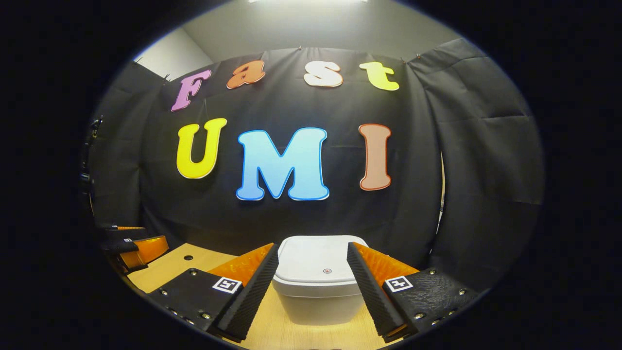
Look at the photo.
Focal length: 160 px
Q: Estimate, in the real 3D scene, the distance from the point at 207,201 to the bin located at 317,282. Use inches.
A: Looks like 23.1 inches.
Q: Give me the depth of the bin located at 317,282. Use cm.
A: Approximately 20.1 centimeters.
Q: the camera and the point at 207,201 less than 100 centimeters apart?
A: yes
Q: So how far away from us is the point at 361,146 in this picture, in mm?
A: 574 millimeters or so.
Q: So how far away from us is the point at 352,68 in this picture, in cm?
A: The point at 352,68 sits about 59.8 centimeters away.
